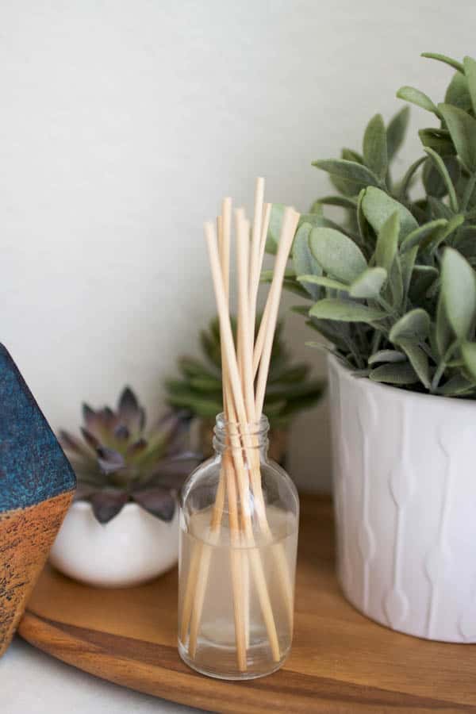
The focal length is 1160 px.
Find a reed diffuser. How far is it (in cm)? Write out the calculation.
Position in the image: (242, 480)
Edges: (234, 678), (258, 178)
Apparent size = √((258 - 234)² + (678 - 178)²) = 501 px
True size ≈ 22.4 cm
Distance = focal length × true size / apparent size = 1160 × 22.4 / 501 = 51.9 cm
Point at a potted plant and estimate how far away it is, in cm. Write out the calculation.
Position in the image: (123, 495)
Edges: (105, 585), (132, 392)
Apparent size = √((132 - 105)² + (585 - 392)²) = 195 px
True size ≈ 9.9 cm
Distance = focal length × true size / apparent size = 1160 × 9.9 / 195 = 58.9 cm
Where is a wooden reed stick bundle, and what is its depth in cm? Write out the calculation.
Position in the image: (240, 424)
Edges: (240, 670), (260, 178)
Apparent size = √((260 - 240)² + (670 - 178)²) = 492 px
True size ≈ 21.5 cm
Distance = focal length × true size / apparent size = 1160 × 21.5 / 492 = 50.7 cm
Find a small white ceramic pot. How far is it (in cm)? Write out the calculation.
Position in the image: (115, 547)
Edges: (51, 548), (177, 545)
Apparent size = √((177 - 51)² + (548 - 545)²) = 126 px
True size ≈ 6.3 cm
Distance = focal length × true size / apparent size = 1160 × 6.3 / 126 = 58.0 cm
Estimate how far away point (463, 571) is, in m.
0.53
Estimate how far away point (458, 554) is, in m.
0.53
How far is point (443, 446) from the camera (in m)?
0.52
